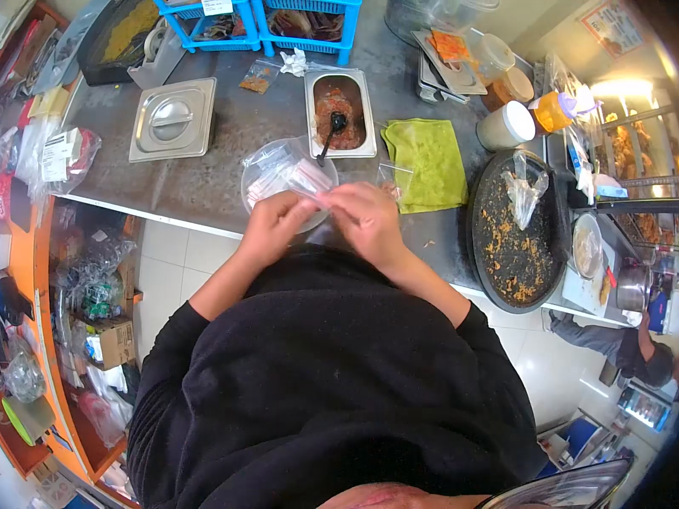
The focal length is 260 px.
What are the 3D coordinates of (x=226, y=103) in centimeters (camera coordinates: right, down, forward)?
(-23.2, -32.6, 45.7)

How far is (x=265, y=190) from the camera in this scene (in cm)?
46.6

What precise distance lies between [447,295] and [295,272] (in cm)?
22.2

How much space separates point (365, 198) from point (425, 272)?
13.8 cm

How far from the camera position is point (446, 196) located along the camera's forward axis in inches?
20.30

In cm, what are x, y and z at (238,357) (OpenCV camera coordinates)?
(-8.1, 8.5, 19.1)

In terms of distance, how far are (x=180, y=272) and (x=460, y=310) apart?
1417 mm

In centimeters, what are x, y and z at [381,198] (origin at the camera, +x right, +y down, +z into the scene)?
(5.4, -7.0, 32.2)

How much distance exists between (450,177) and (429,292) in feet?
0.982

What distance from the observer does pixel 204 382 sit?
0.178m

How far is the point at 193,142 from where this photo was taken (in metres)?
0.383

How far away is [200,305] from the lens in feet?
1.028

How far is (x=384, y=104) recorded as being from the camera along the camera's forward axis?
503 millimetres

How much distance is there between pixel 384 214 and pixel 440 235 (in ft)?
0.898

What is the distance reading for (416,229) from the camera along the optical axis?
20.97 inches

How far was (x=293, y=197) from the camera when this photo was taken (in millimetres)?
333

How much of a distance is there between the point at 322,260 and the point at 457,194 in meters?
0.343

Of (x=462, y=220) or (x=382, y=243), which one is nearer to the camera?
(x=382, y=243)

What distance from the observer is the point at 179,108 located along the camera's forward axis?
0.369m

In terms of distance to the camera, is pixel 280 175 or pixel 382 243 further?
pixel 280 175
